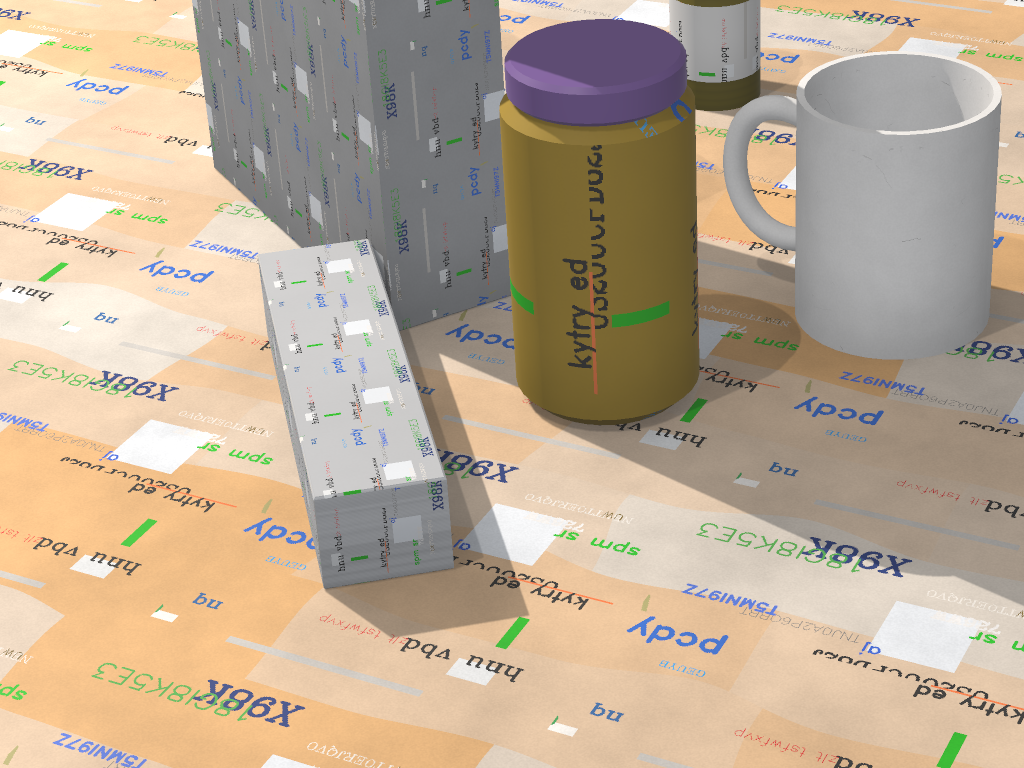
What distance is the spot at pixel (362, 130) from the camera at?
0.927 meters
Let me check the distance from the spot at pixel (527, 18) to the mug seen at (884, 200).
0.398 meters
What's the 3D distance the jar seen at (601, 219) to the spot at pixel (770, 405)?
0.111 meters
How far apart are the spot at pixel (17, 129) and the box seen at (354, 417) in real space, point to point?
0.397 meters
How far from the camera would you say the box seen at (354, 417) is?
0.836 meters
Which is more close to camera, the spot at pixel (213, 13) or the mug seen at (884, 200)?
the mug seen at (884, 200)
